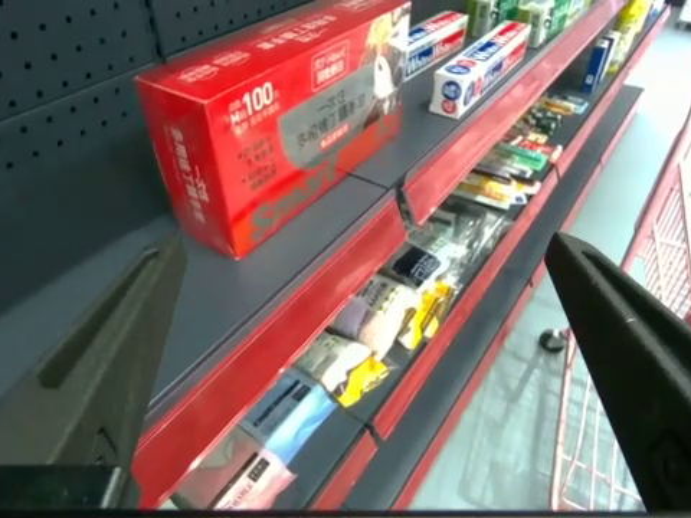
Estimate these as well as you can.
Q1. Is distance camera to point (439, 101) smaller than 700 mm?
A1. Yep

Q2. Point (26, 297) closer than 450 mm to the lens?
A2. Yep

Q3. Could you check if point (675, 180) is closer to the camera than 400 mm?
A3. Nope

